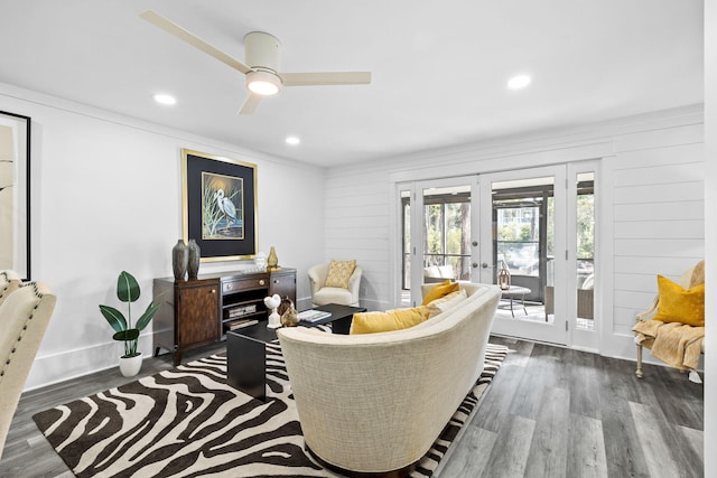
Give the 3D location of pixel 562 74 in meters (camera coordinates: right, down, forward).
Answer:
(1.53, -1.23, 2.53)

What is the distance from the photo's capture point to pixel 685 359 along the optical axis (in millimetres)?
2475

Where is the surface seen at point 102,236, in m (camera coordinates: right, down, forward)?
(-2.42, -0.02, 3.20)

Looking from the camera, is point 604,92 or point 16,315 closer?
point 16,315

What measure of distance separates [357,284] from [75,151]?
351 centimetres

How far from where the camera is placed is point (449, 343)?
1620 millimetres

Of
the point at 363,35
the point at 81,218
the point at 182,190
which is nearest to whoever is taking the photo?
the point at 363,35

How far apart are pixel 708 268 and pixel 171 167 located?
13.7 feet

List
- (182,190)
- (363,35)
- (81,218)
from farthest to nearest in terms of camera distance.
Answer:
(182,190)
(81,218)
(363,35)

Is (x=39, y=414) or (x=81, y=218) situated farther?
(x=81, y=218)

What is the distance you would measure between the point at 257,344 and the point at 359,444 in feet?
3.94

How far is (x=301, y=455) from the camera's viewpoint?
1.88m

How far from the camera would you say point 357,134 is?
13.1 ft

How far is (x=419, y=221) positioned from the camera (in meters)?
4.83

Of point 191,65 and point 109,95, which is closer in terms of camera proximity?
point 191,65

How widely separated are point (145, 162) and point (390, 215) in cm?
312

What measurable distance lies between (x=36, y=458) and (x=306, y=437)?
1523 millimetres

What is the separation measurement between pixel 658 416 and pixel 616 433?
46 centimetres

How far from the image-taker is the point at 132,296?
3.11m

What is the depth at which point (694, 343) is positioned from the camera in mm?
2465

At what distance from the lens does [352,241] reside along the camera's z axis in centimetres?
548

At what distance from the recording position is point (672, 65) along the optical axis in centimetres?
241

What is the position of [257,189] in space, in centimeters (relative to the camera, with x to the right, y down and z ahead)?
(-138, -67, 462)
